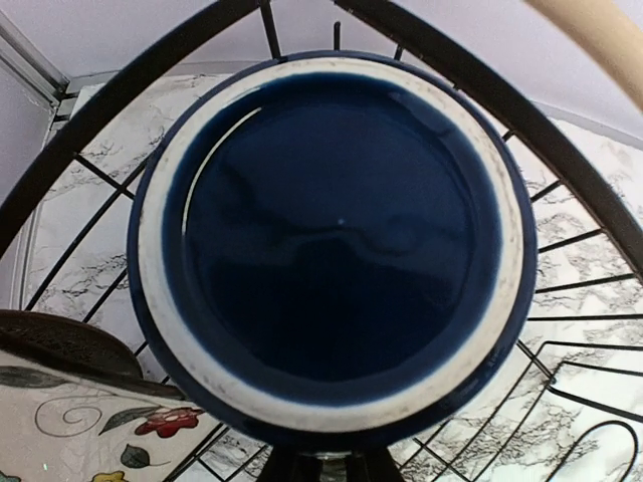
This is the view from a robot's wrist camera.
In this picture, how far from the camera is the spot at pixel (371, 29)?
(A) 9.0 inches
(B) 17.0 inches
(A)
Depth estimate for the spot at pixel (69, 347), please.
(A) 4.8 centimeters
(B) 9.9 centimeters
(B)
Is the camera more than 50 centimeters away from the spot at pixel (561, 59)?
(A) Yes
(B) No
(B)
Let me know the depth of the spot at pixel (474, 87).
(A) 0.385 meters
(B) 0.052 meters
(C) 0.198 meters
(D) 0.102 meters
(D)
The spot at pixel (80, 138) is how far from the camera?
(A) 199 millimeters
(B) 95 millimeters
(B)
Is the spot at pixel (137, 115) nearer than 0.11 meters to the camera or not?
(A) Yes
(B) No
(B)
